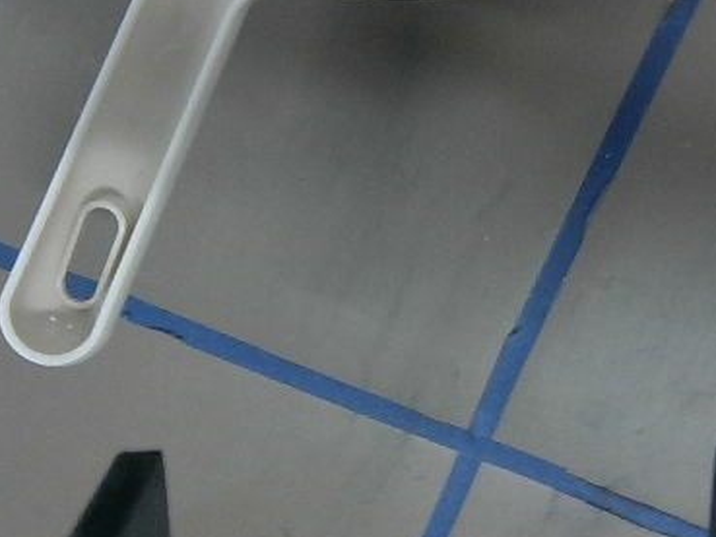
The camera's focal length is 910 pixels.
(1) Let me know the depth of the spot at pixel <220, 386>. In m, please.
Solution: approx. 0.357m
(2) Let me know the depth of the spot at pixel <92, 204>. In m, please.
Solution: approx. 0.259m
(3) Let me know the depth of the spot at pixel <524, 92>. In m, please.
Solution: approx. 0.323m
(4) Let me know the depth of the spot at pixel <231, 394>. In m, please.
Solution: approx. 0.357m
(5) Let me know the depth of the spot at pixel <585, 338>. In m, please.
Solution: approx. 0.345m
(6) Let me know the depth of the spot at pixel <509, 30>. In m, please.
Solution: approx. 0.318m
